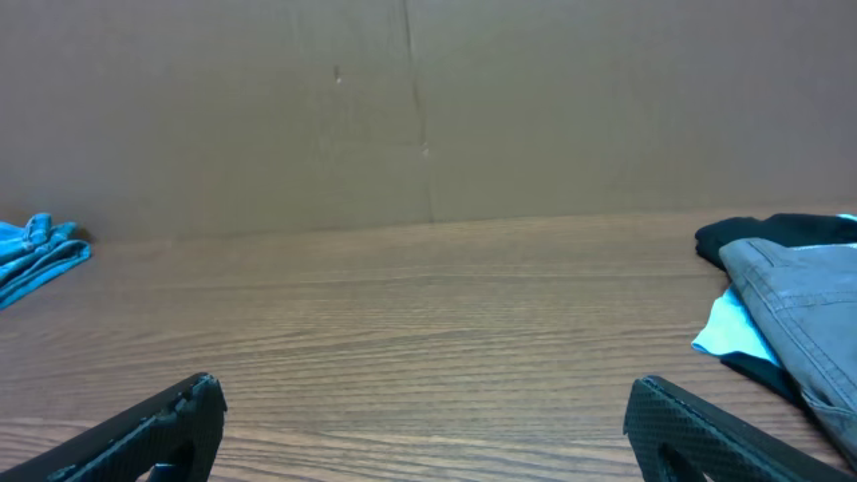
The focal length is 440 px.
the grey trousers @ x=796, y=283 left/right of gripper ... Right.
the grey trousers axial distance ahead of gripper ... 22.2 cm.
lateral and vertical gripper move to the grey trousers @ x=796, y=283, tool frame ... Right by 28.9 cm / down by 10.0 cm.
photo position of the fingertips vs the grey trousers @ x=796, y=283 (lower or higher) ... Lower.
